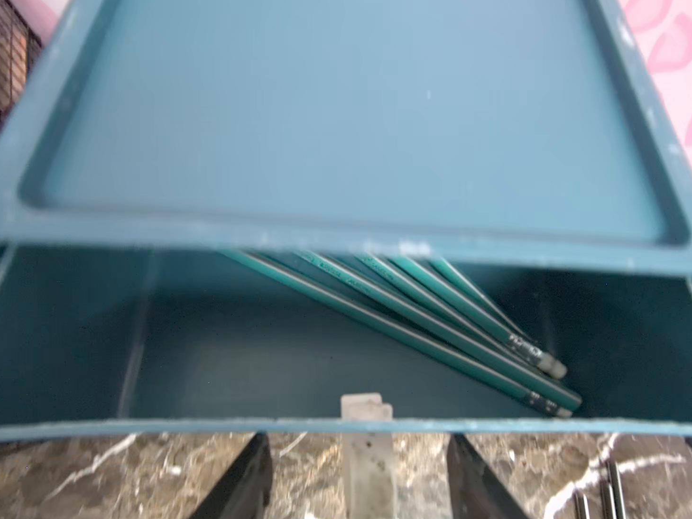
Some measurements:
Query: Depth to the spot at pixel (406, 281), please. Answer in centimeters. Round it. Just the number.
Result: 13
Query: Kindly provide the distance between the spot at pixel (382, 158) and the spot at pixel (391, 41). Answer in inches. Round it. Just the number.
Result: 2
